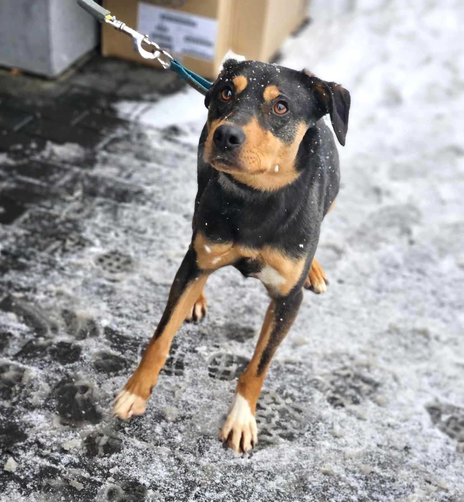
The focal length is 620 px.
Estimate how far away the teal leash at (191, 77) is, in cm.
259.6
